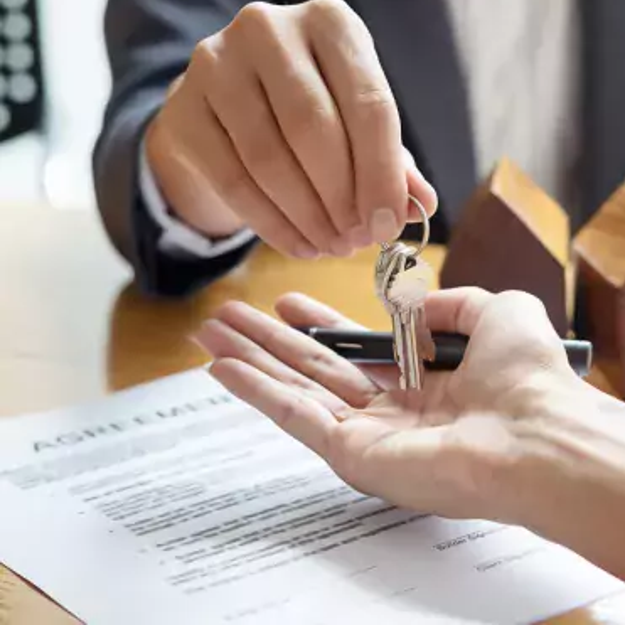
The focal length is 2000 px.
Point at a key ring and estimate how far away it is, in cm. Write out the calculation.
Location: (425, 228)
Edges: (413, 256), (423, 206)
Span in the image = sqrt((423 - 413)**2 + (256 - 206)**2) = 51 px
Physical span ~ 2.3 cm
Depth = focal length * physical span / span in the image = 2000 * 2.3 / 51 = 90.2 cm
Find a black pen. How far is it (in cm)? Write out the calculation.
Location: (442, 347)
Edges: (300, 331), (590, 357)
Span in the image = sqrt((590 - 300)**2 + (357 - 331)**2) = 291 px
Physical span ~ 13.5 cm
Depth = focal length * physical span / span in the image = 2000 * 13.5 / 291 = 92.8 cm
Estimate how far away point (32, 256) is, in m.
1.182
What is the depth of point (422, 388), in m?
0.882
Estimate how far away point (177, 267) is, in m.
1.097
